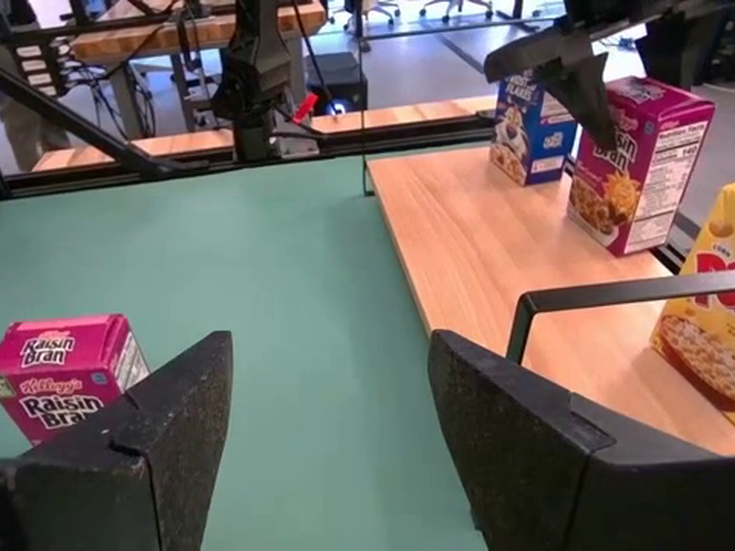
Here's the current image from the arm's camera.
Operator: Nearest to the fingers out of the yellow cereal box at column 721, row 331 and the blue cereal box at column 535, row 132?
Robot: The yellow cereal box.
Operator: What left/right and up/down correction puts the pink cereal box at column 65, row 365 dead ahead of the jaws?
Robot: Left 13.8 cm, down 8.8 cm.
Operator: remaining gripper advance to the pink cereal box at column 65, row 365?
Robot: 14.0 cm.
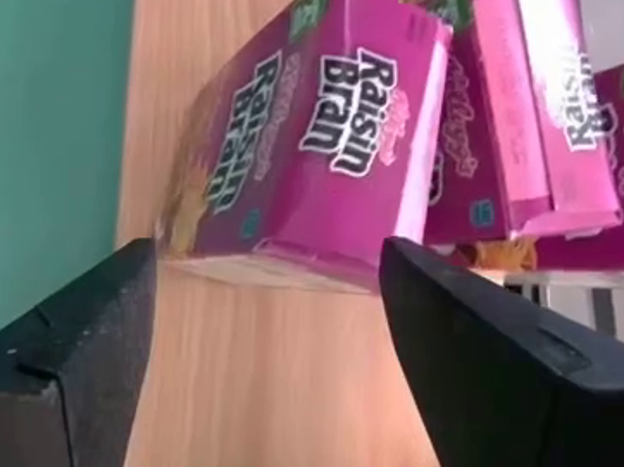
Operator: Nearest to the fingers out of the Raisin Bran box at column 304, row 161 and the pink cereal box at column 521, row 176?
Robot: The Raisin Bran box.
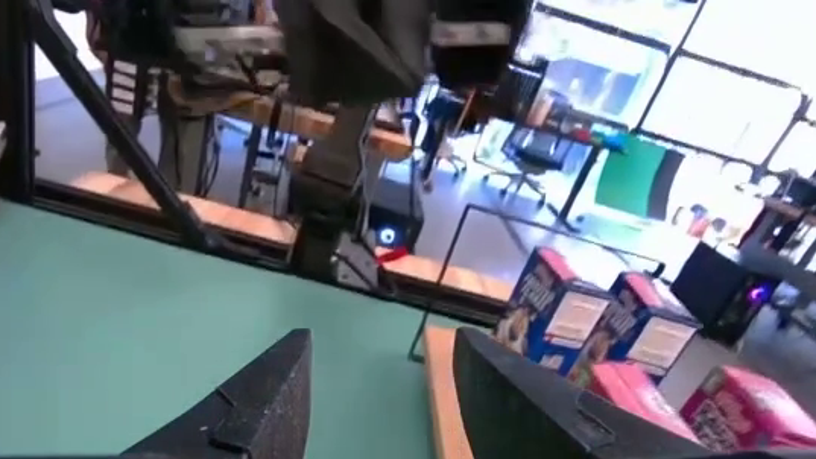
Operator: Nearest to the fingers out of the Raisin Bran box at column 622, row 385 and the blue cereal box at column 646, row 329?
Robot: The Raisin Bran box.
